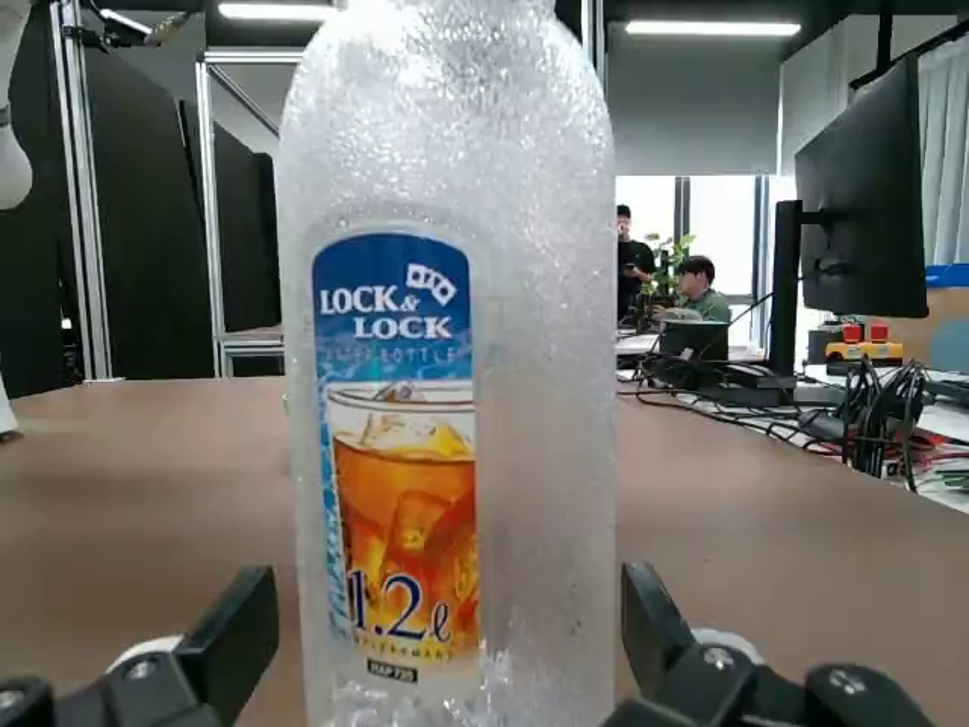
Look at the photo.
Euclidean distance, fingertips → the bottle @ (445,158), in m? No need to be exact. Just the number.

0.10

